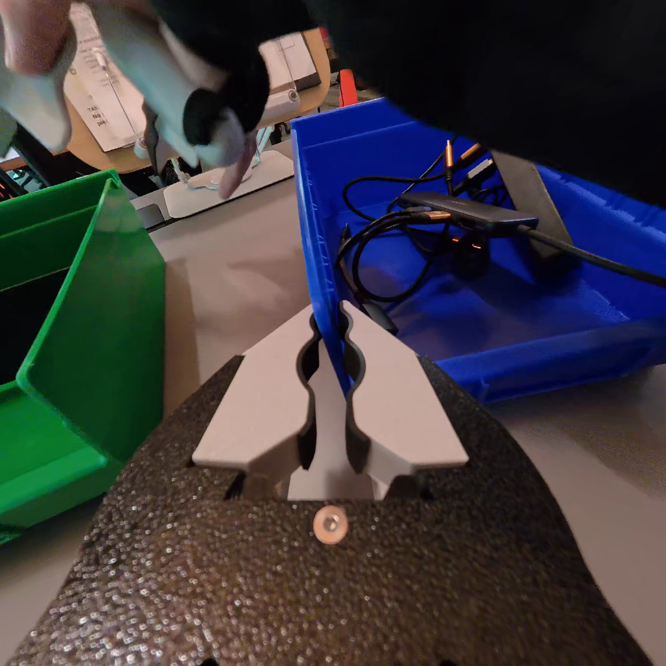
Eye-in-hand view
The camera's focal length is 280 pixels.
Which is farther from the spot the photo was taken from, the blue bin at x=540, y=367 or the hub at x=468, y=212? the hub
does point x=400, y=176 sit closer to the lens than point x=283, y=471 does no
Would you say point x=207, y=292 or point x=506, y=338 is farther from the camera? point x=207, y=292
Point x=653, y=327 — depth? roughly 12.7 centimeters
Distance of point x=660, y=280 from camera < 30 centimeters? yes
How far does point x=511, y=421 lie from the point of view of this shot? roughly 16.2 centimeters
What's the length of the vector from the blue bin at x=540, y=367 to the hub at x=468, y=212? roughly 11.0 centimeters
